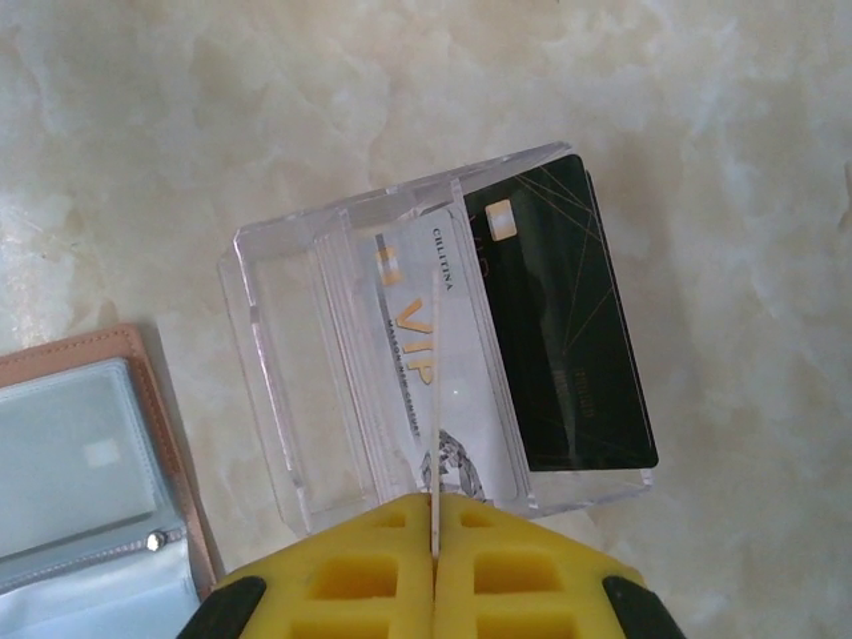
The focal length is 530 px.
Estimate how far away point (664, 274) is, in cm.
21.5
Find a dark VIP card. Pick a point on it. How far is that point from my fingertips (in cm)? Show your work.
Where the fingertips would meet: pixel (429, 523), depth ≈ 9.3 cm
Dark VIP card: pixel (542, 252), depth ≈ 15.0 cm
Ahead = object depth − fingertip depth = 15.0 − 9.3 = 5.7 cm
Right of the fingertips ≈ 3.3 cm
Down from the fingertips ≈ -5.6 cm
Total distance = √(ahead² + right² + down²) = √(5.7² + 3.3² + (-5.6)²) = 8.6 cm
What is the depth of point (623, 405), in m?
0.145
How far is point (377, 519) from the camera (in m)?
0.080
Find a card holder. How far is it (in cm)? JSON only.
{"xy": [101, 539], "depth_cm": 18.2}
